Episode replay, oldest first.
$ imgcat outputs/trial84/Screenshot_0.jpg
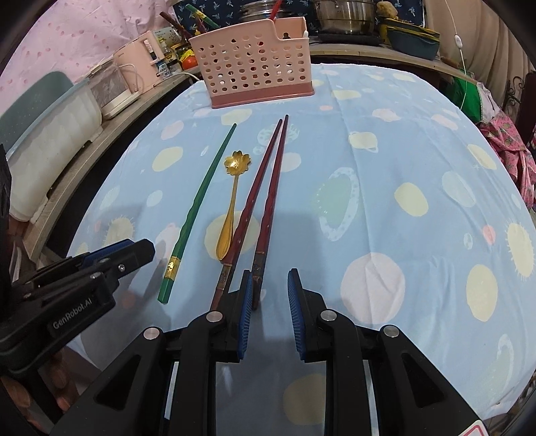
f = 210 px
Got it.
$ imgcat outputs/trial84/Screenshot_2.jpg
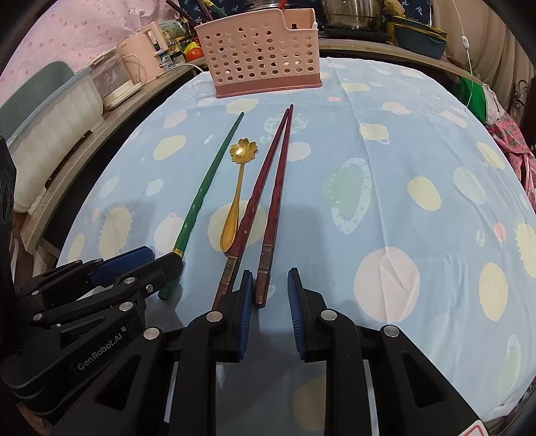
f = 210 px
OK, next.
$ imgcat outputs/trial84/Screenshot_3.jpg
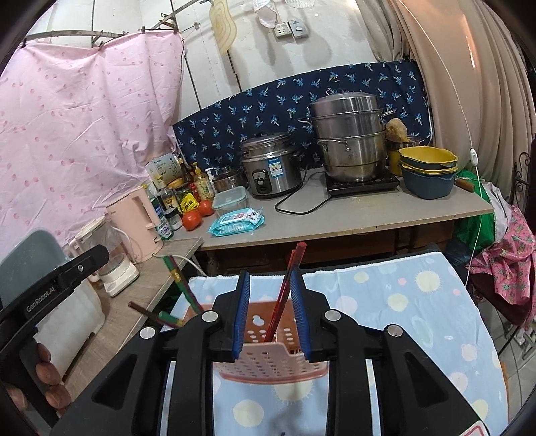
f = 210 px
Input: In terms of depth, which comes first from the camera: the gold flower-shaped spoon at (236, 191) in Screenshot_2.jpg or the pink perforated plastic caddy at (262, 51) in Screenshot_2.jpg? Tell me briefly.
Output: the gold flower-shaped spoon
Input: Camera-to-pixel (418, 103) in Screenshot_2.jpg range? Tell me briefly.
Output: It's 21.5 cm away.
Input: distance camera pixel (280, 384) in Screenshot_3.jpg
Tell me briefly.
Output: Estimated at 26.0 cm.
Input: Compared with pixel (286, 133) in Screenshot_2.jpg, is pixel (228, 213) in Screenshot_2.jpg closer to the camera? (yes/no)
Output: Yes.
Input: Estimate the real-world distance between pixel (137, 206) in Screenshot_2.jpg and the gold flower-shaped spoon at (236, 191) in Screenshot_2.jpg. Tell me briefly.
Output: Roughly 11.8 cm.
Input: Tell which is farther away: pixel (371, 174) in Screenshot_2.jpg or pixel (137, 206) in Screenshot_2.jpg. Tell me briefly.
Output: I'd go with pixel (137, 206) in Screenshot_2.jpg.
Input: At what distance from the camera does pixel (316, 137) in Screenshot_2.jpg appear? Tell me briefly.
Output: Roughly 19.4 cm.
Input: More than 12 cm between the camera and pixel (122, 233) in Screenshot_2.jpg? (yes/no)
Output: Yes.
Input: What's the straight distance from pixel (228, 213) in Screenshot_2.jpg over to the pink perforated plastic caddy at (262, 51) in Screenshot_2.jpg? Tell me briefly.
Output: Roughly 26.6 cm.
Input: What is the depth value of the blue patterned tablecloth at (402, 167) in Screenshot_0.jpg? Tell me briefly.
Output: 16.8 cm, roughly.
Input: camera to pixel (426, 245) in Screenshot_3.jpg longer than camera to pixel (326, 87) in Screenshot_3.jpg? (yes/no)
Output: No.
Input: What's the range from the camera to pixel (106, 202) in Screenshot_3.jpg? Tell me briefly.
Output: Close to 68.2 cm.
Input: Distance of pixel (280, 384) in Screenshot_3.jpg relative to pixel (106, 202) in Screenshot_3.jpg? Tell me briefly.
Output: About 89.8 cm.
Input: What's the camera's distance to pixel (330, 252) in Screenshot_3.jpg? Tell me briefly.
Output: Somewhere near 72.0 cm.
